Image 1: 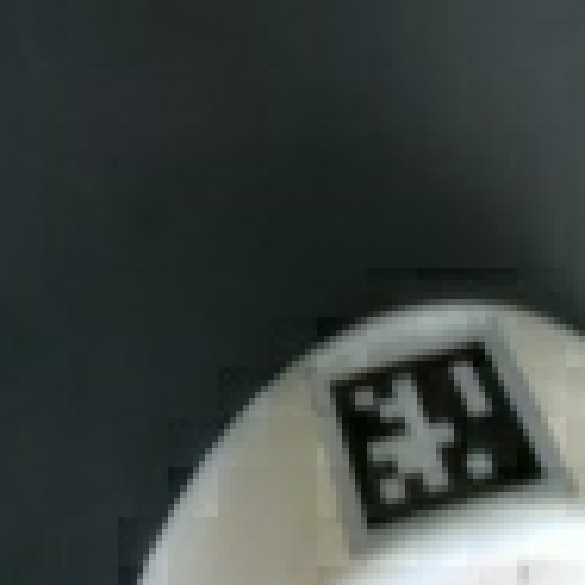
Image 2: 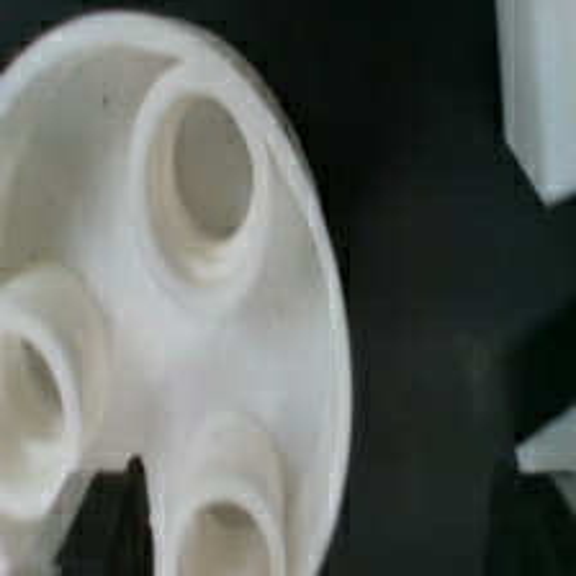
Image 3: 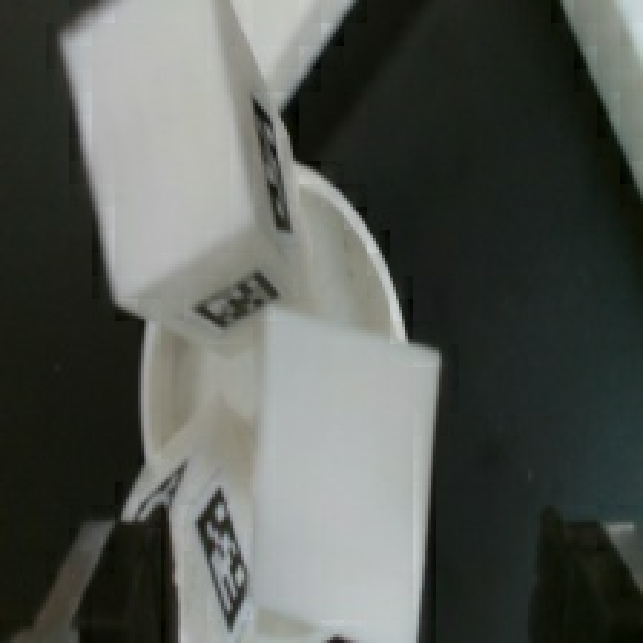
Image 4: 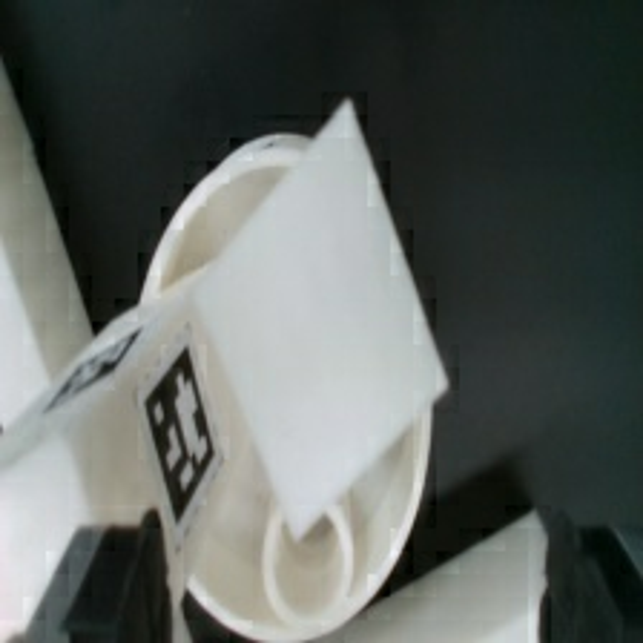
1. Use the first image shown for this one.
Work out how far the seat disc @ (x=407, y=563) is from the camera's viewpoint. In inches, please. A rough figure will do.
approx. 4in
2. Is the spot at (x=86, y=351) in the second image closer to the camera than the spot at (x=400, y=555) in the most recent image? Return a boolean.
true
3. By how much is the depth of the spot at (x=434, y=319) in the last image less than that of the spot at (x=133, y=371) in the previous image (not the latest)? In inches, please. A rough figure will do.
1in
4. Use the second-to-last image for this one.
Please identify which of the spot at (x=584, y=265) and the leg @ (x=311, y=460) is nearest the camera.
the leg @ (x=311, y=460)
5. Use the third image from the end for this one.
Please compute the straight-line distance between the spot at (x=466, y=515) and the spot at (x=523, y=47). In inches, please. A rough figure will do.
approx. 4in
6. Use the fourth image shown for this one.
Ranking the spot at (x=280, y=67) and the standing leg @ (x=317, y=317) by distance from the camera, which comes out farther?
the spot at (x=280, y=67)
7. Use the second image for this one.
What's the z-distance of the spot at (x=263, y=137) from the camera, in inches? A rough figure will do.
approx. 4in
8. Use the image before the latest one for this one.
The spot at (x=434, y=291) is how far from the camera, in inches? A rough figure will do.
approx. 7in
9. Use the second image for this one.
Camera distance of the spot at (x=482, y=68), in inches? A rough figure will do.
approx. 5in
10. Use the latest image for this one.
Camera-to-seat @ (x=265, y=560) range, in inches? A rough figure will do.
approx. 6in
